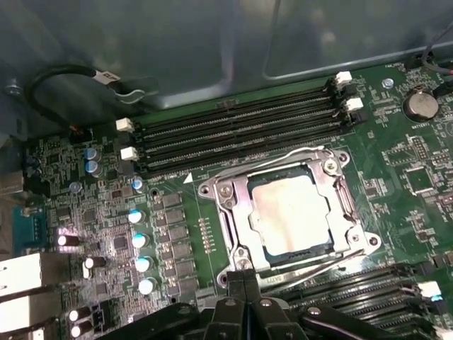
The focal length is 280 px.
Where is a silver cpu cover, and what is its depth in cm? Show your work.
Position in the image: (287, 205)
Opposite edges: (223, 232), (350, 196)
Size in pixels = sqrt((350 - 223)^2 + (232 - 196)^2) = 132 px
Real size ≈ 8.3 cm
Depth = focal length * real size / size in pixels = 280 * 8.3 / 132 = 17.6 cm
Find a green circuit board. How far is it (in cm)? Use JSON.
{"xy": [398, 173], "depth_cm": 18.5}
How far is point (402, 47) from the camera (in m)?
0.195
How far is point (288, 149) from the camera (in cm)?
18.7
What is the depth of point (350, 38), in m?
0.173
